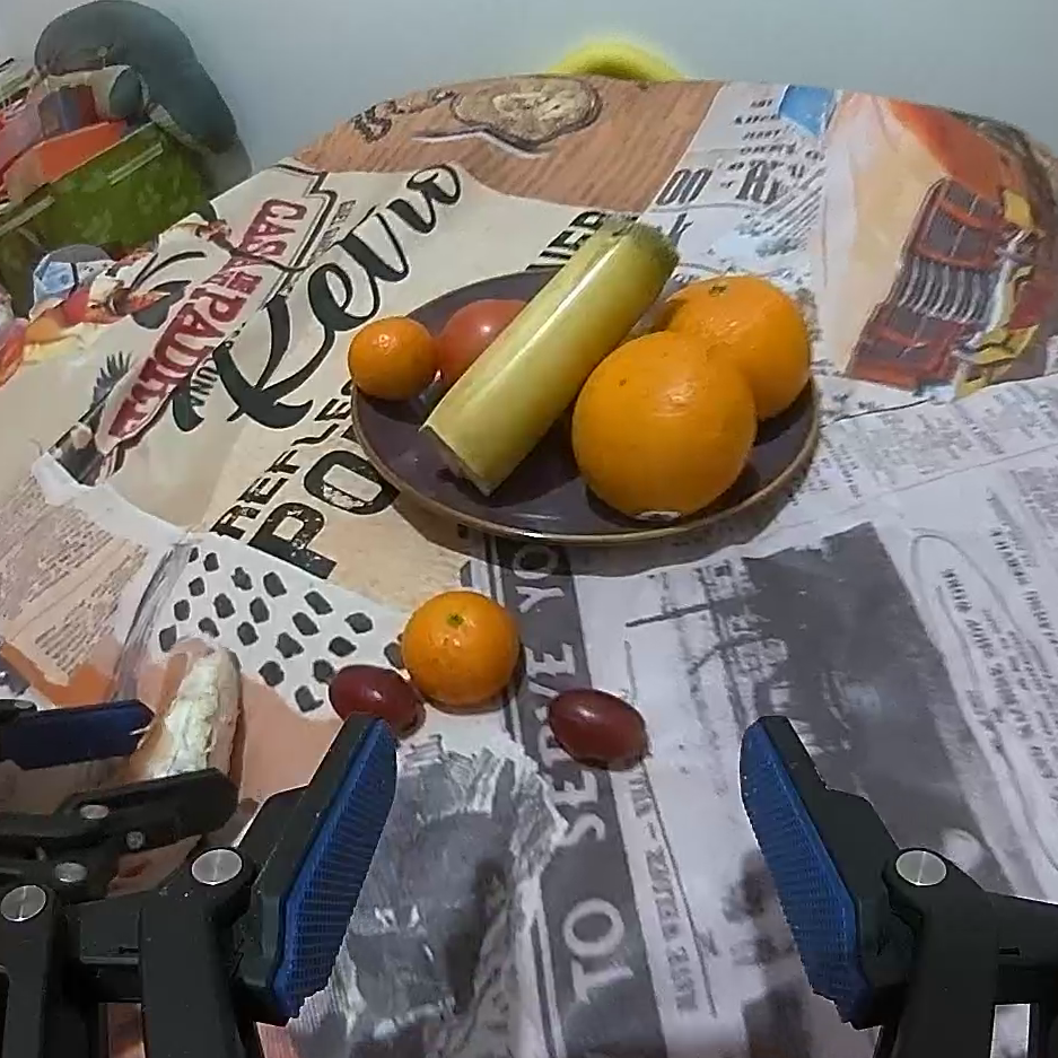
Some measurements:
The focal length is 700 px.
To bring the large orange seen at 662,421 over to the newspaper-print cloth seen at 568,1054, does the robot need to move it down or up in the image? Down
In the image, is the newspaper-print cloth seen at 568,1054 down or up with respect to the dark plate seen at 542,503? Down
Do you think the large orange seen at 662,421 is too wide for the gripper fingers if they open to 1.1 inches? Yes
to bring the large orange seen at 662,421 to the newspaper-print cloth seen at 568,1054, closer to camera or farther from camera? Closer
